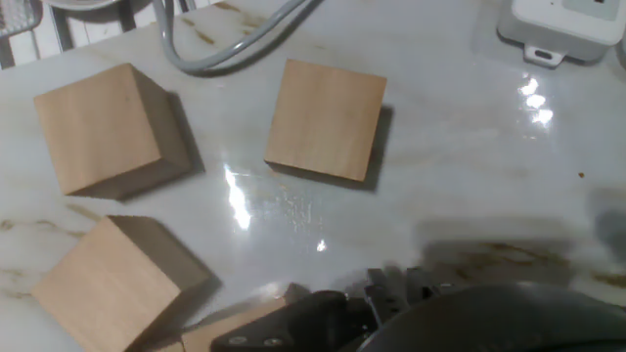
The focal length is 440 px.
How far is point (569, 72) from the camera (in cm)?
30.3
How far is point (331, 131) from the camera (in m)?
0.246
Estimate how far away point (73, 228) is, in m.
0.307
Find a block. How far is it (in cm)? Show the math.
Location: (323, 131)
Opposite edges: (314, 170), (336, 68)
Apparent size = √((336 - 314)² + (170 - 68)²) = 104 px
Physical size ≈ 5.9 cm
Depth = focal length × physical size / apparent size = 440 × 5.9 / 104 = 25.0 cm
